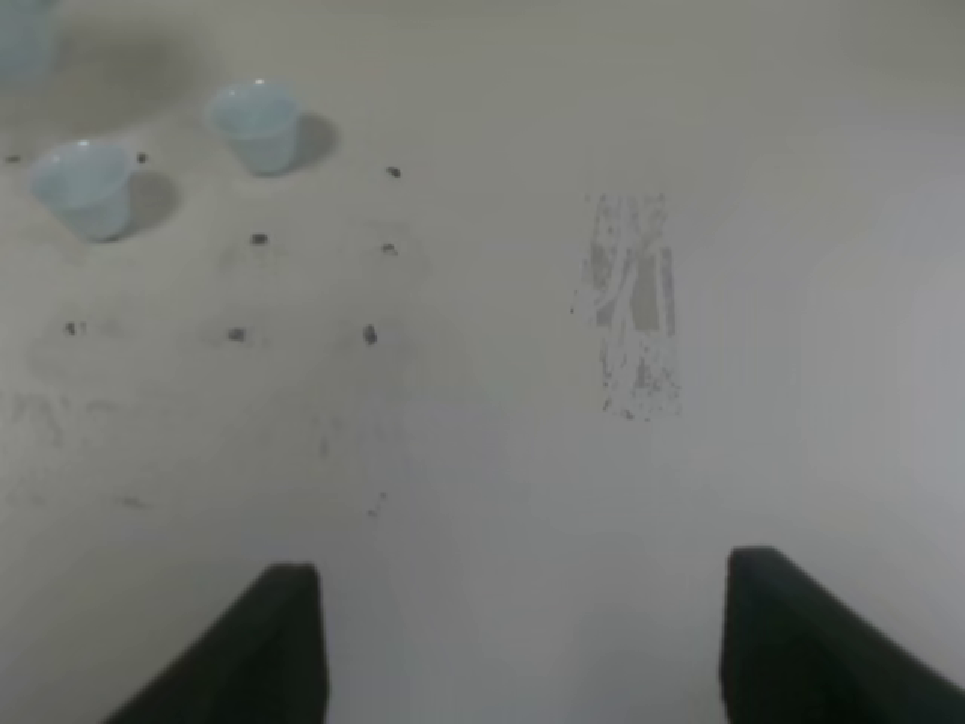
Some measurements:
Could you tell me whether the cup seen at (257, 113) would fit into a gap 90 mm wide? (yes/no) Yes.
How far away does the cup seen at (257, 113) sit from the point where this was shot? 569 mm.
